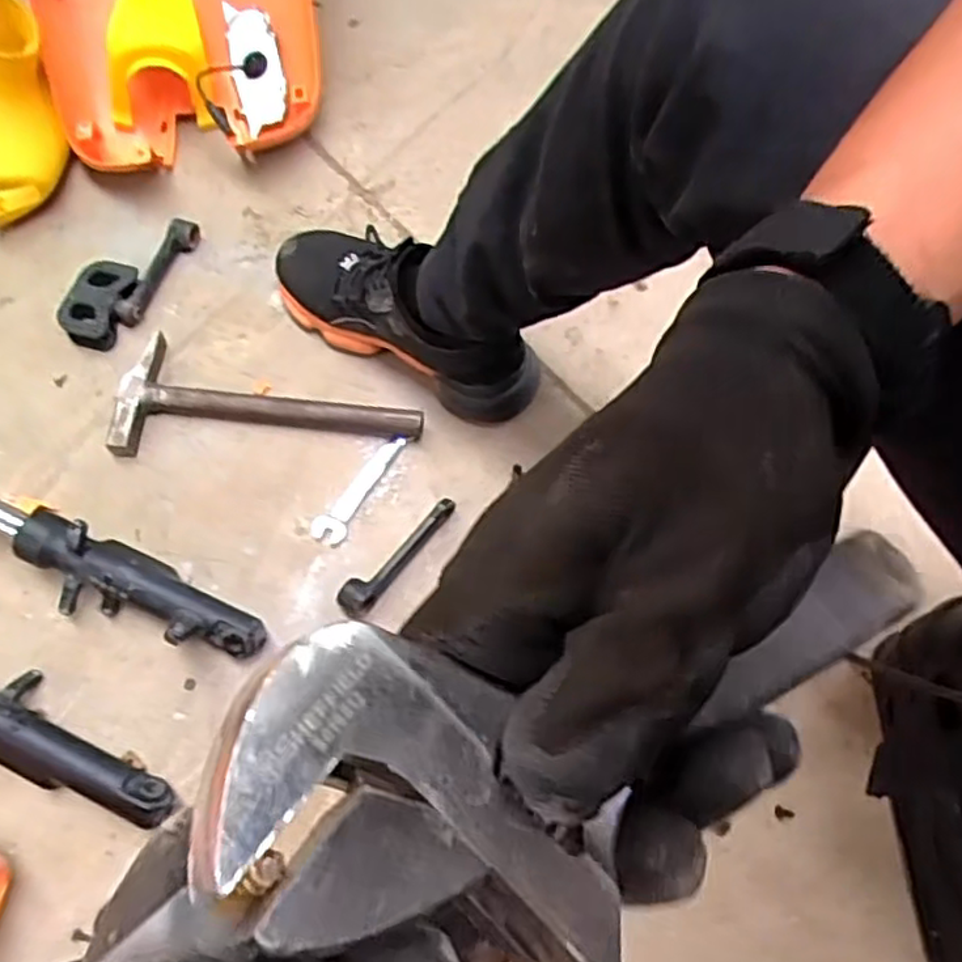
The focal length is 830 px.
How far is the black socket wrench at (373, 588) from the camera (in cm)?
68.0
